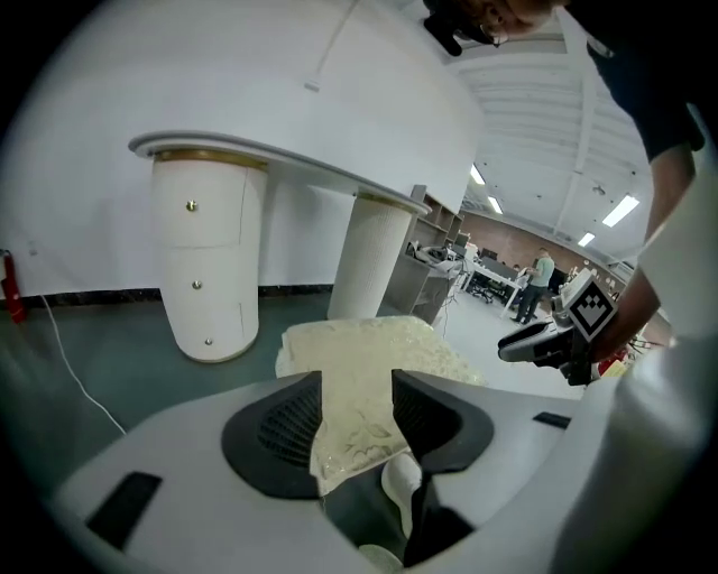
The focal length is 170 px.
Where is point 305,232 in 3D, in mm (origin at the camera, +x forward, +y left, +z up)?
(961, 321, 332)

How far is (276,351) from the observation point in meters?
0.687

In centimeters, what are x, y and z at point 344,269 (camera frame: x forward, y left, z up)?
(80.6, 6.9, 8.8)

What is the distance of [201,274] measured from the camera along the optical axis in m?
0.367

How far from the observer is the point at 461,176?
149.5 centimetres

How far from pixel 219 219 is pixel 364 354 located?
18.70 inches

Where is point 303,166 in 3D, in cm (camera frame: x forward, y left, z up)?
(37.9, 14.7, 32.1)

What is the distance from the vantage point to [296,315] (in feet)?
3.094

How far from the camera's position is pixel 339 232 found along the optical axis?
1088mm

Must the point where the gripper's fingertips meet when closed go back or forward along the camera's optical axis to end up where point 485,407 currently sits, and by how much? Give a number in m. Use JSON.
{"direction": "back", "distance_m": 0.054}

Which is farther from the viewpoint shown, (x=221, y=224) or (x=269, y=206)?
(x=269, y=206)

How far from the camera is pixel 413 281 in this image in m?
1.304

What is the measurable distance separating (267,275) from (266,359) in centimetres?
51.9

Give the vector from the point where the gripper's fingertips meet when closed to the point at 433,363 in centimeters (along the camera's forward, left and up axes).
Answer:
(17.9, -13.2, -9.0)

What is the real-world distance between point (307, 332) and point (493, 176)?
4.363 meters

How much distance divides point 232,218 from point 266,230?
19.27 inches

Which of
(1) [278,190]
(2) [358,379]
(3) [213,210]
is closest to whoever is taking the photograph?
(2) [358,379]

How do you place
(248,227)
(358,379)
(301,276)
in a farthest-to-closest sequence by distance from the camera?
(301,276) > (248,227) > (358,379)

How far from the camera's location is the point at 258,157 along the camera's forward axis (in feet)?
1.045

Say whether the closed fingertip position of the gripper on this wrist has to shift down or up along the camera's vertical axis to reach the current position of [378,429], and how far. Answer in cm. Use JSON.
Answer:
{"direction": "down", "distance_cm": 11.3}

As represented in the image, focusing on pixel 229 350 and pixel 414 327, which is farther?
pixel 229 350

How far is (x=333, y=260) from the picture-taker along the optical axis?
1.171m

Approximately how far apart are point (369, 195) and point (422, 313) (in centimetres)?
145.8

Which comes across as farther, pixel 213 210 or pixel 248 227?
pixel 248 227

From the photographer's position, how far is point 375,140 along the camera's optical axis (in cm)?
88.0

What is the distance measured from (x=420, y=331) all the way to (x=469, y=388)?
0.313 metres

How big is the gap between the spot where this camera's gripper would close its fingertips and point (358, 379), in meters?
0.138
